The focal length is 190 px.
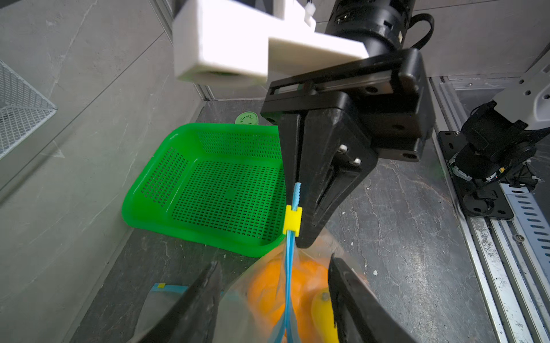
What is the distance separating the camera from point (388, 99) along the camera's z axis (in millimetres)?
99

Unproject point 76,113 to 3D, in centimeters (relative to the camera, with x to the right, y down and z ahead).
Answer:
(-41.0, -9.8, 39.7)

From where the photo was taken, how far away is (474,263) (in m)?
0.322

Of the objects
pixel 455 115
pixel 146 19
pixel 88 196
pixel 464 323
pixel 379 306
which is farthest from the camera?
pixel 146 19

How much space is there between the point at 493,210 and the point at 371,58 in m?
0.446

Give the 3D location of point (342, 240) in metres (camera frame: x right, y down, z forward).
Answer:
(0.133, 0.141, 0.380)

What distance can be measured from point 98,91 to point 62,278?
37.4 centimetres

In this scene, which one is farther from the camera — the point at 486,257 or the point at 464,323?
the point at 486,257

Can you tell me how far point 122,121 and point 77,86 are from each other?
0.105 metres

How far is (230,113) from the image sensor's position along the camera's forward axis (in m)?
0.690

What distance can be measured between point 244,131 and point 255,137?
3.1cm

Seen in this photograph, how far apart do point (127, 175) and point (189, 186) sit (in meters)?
0.159

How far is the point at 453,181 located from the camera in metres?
0.400

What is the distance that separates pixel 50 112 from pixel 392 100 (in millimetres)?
425

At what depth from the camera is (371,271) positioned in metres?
0.343

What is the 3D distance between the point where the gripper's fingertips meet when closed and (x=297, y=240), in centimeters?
3.3

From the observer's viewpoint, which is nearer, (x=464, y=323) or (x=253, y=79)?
(x=253, y=79)

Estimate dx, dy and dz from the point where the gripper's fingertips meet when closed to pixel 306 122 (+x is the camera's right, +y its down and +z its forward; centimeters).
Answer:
(1.8, -7.3, 1.4)

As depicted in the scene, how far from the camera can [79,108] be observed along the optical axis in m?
0.401

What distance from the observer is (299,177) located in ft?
0.378

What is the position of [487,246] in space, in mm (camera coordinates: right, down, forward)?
(368, 134, 333)

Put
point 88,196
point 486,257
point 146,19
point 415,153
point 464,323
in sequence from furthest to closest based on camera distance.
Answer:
point 146,19 → point 88,196 → point 486,257 → point 464,323 → point 415,153

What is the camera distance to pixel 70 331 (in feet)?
1.248

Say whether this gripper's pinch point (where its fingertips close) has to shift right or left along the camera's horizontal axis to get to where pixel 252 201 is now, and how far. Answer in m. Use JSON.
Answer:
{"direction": "left", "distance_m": 0.053}

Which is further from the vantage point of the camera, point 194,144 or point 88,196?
point 194,144

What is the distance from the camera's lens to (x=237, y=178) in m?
0.508

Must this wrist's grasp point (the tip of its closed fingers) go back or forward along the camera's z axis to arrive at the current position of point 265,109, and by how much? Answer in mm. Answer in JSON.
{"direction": "forward", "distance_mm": 44}
